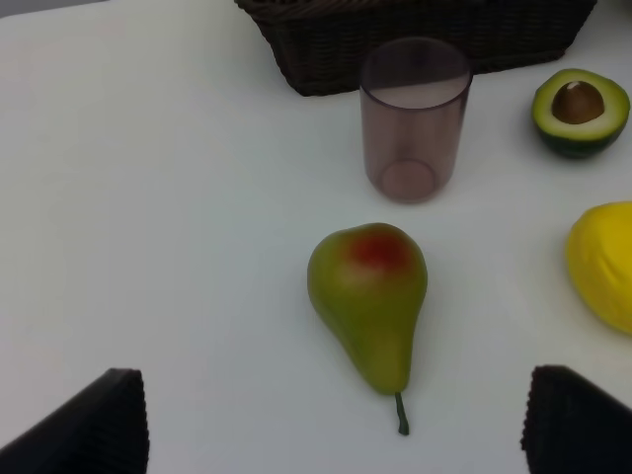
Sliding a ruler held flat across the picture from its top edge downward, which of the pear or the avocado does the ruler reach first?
The avocado.
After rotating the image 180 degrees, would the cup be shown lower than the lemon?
Yes.
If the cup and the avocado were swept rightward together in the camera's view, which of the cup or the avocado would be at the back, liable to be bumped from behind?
The cup.
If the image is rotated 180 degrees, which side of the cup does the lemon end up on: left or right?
Left.
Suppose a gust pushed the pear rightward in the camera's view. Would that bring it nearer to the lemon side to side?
Yes.
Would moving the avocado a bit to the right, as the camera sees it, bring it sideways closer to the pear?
No.
